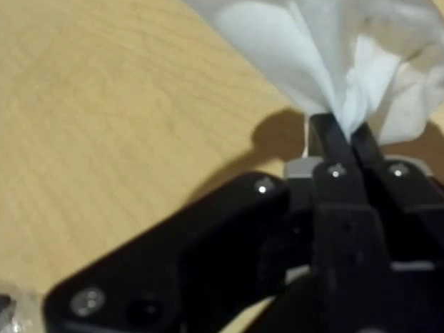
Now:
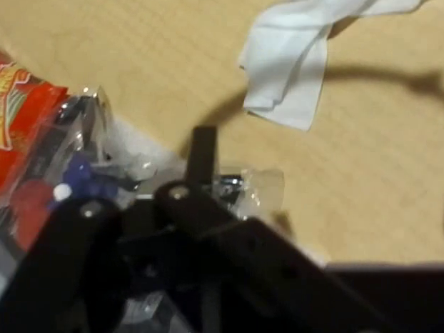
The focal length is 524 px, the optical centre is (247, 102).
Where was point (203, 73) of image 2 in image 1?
[22, 186]
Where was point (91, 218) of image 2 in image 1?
on the gripper
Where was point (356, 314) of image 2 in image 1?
on the gripper
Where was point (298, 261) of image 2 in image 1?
on the gripper
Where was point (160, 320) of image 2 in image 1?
out of view
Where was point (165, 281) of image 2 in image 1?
on the gripper
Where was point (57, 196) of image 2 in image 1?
out of view
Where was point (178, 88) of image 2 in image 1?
out of view
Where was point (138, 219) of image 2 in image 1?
on the gripper
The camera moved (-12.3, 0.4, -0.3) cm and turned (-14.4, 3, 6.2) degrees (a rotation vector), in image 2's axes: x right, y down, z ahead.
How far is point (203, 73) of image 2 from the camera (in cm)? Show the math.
Same point in image 1: (22, 186)
Lens distortion: small
Corrected for the turn = (22, 186) rotated by (14.4, -3, -6.2) degrees = (-4, 80)
Parallax in x = -4 - 203 = -207 px
Pixels from centre = -4 - 247 = -251 px
Depth = (focal length * move right - pixels from centre * move ahead) / parallax = (524 * (-12.3) - (-251) * (-0.3)) / (-207) = (-6445.2 - 75.3) / (-207) = -6520.5 / (-207) = 31.5 cm
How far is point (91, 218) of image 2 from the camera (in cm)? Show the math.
Same point in image 1: it moves with the camera, so can't triangulate
Depth by eye ~ 10.8 cm
